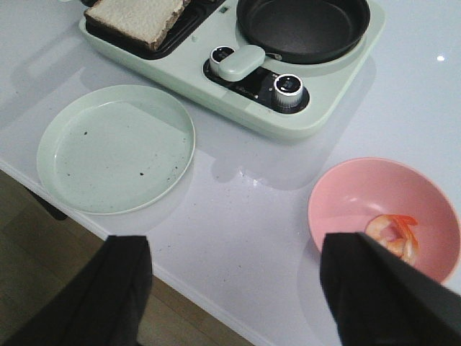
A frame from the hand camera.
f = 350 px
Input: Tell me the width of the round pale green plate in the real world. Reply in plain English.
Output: About 18.3cm.
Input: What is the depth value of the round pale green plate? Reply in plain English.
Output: That's 43.7cm.
